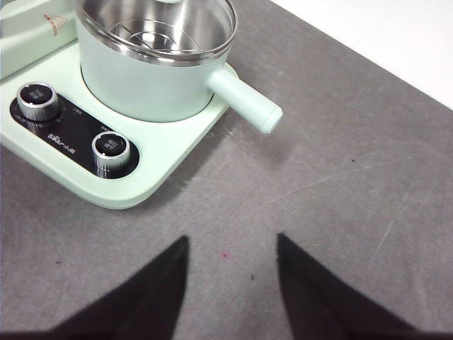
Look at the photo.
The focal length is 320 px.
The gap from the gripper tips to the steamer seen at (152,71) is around 0.214 m.
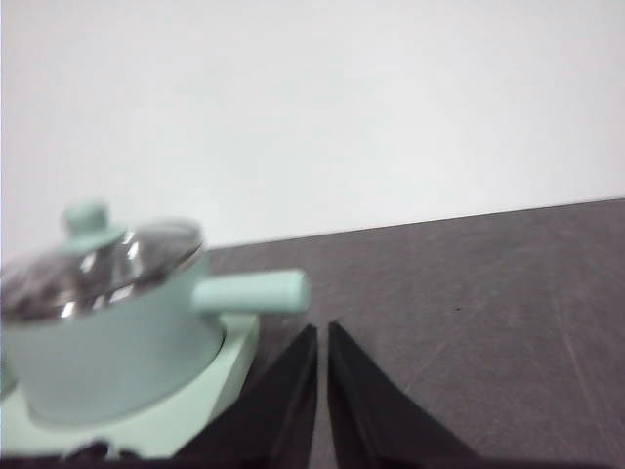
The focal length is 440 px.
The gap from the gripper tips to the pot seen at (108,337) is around 0.217 m.
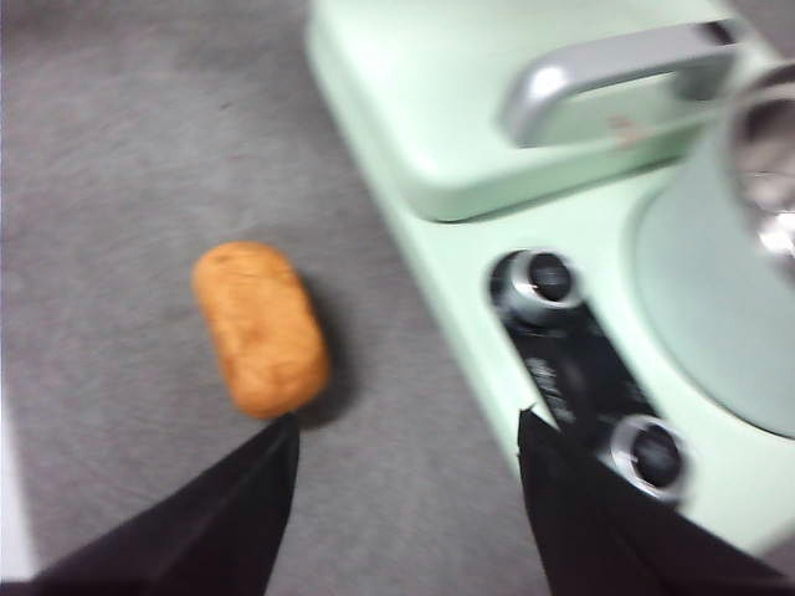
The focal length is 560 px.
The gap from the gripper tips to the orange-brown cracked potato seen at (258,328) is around 0.152 m.
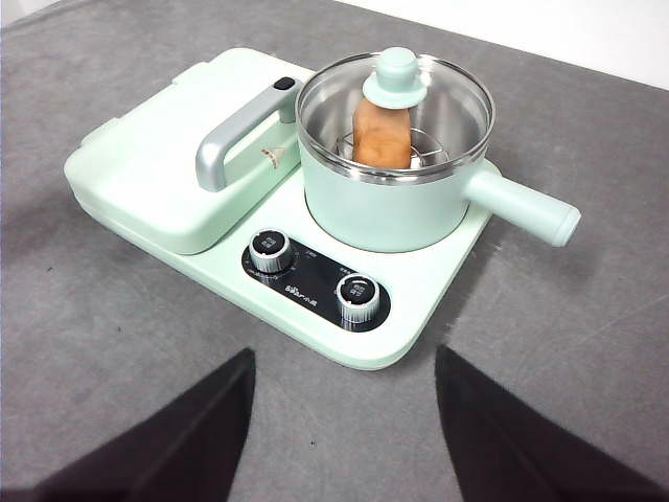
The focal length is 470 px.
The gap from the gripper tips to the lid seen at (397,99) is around 0.272 m.
